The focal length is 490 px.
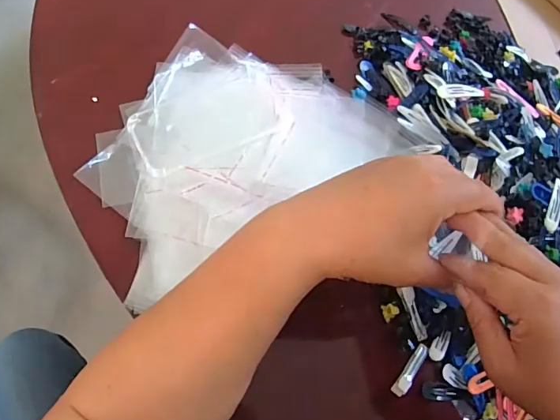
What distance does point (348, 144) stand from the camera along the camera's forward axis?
1.401 feet

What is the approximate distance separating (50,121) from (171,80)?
0.12 metres

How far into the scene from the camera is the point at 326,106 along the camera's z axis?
0.44 metres

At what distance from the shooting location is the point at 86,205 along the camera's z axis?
38.3 cm

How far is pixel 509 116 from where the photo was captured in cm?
42.4

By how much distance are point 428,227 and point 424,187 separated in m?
0.02

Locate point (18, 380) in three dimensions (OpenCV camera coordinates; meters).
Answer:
(-0.322, 0.210, 0.515)

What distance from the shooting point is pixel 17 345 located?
0.54m

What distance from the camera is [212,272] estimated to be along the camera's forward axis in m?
0.29

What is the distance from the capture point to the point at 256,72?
0.45 meters

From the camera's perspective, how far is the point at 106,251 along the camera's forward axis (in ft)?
1.22

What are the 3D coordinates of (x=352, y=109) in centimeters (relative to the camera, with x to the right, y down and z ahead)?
(6.9, -9.4, 44.4)

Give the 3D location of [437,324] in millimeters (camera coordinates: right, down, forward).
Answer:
(133, 88, 378)

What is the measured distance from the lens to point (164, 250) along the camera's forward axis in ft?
1.21
